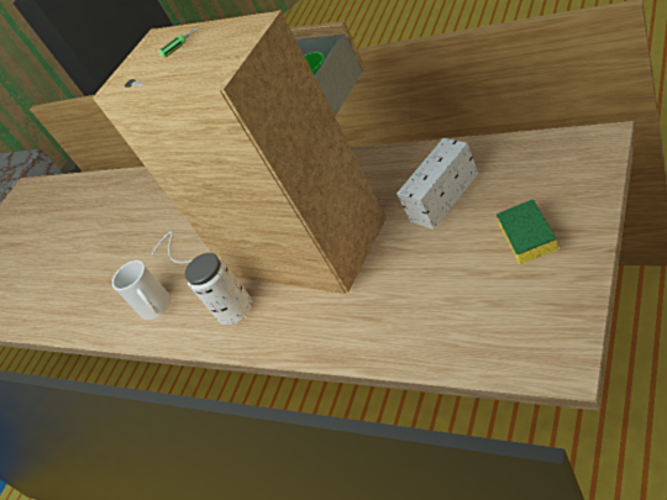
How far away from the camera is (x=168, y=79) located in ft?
4.06

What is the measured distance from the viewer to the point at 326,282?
1.49 metres

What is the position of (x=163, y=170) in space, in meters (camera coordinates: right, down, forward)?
(-0.331, -0.154, 1.410)

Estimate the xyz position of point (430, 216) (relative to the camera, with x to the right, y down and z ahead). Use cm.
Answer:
(19.4, -6.7, 149.0)

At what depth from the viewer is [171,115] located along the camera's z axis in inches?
49.09

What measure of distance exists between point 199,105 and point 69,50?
1.54 m

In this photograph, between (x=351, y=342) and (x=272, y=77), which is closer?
(x=272, y=77)

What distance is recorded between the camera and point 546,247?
1.35 meters

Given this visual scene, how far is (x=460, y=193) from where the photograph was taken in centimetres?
154.0

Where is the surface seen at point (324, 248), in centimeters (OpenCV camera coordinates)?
(-1.8, -0.3, 140.3)

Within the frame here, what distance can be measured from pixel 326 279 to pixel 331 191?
7.26 inches

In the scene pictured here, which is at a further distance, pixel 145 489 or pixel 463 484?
pixel 145 489

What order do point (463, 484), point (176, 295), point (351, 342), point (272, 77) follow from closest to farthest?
1. point (463, 484)
2. point (272, 77)
3. point (351, 342)
4. point (176, 295)

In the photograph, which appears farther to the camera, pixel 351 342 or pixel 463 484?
pixel 351 342

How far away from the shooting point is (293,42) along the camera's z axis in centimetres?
127.1

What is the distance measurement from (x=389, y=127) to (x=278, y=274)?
2.183ft

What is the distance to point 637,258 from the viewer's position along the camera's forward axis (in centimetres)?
212.6

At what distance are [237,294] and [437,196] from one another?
45.5 cm

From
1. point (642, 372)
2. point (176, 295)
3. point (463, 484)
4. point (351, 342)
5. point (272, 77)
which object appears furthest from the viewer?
point (642, 372)

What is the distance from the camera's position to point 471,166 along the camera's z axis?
1541mm

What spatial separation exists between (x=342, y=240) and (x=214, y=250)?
0.31 m

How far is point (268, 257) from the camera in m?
1.51

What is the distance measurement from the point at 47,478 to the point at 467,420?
1207mm
